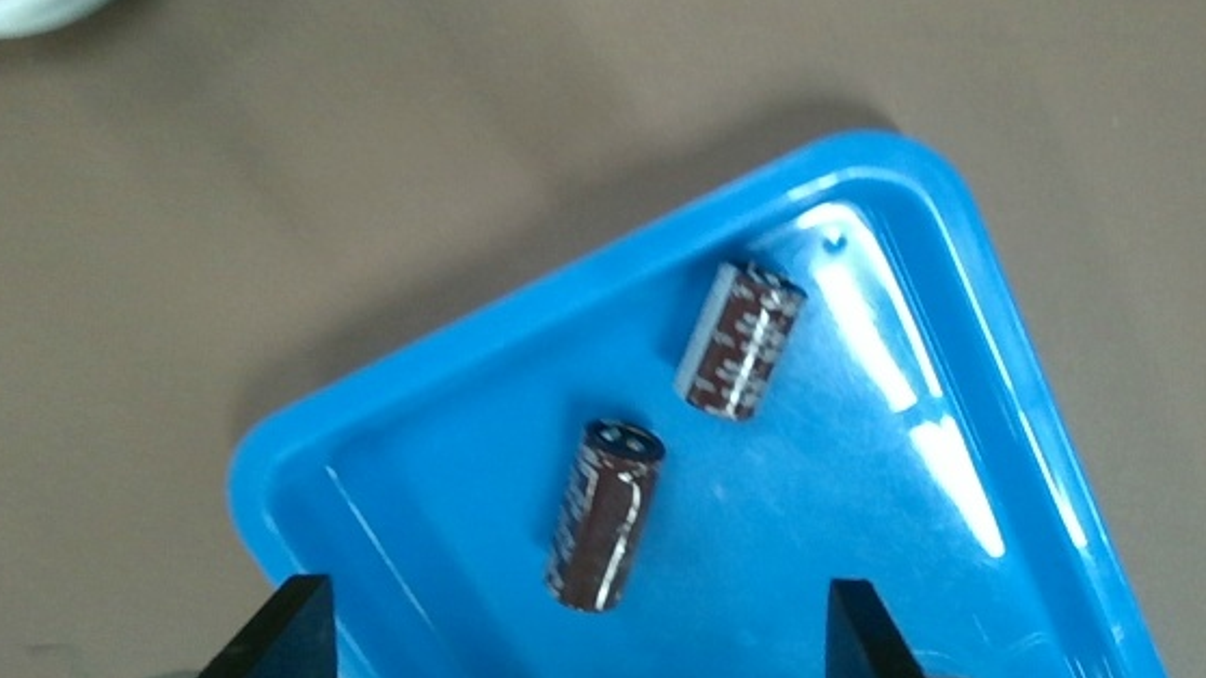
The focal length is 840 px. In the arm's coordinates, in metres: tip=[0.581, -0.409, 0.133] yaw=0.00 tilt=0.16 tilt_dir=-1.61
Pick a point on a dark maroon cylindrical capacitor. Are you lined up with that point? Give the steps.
Dark maroon cylindrical capacitor: at (619, 458)
Going straight down, the gripper lands at: (606, 390)
Offset right in the picture ≈ 0.004 m
Offset up in the picture ≈ -0.013 m
Picture right, in the arm's axes = (cos(yaw), sin(yaw)) = (cos(0.00), sin(0.00)) = (1.000, 0.000)
Picture up, in the arm's axes = (-sin(yaw), cos(yaw)) = (0.000, 1.000)
Move = offset right × picture right + offset up × picture up = 0.004 × (1.000, 0.000) + (-0.013) × (0.000, 1.000) = (0.004, -0.013) m
Target = tip + move = (0.581, -0.409) + (0.004, -0.013) = (0.585, -0.422) m
Distance to move = √(0.004² + (-0.013)²) = 0.014 m
Lined up (within 0.02 m)? 0.014 < 0.02, so yes
